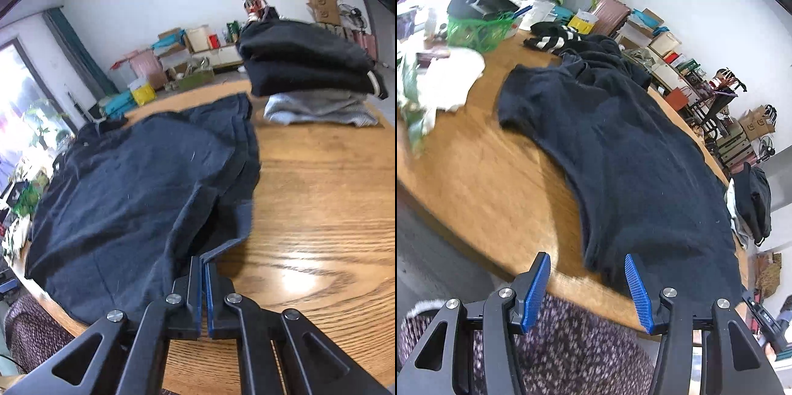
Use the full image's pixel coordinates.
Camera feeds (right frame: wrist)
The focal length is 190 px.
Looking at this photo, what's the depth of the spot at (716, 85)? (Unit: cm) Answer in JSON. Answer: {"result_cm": 142.5}
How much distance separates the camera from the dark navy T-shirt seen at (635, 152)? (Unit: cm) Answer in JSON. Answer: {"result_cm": 27.4}
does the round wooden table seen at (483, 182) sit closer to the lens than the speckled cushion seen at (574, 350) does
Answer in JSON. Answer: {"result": false}
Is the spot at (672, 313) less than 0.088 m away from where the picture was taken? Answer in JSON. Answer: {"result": true}
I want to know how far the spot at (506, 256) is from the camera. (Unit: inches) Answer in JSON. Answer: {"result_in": 4.8}
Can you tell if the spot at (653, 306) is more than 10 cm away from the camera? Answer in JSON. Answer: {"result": false}
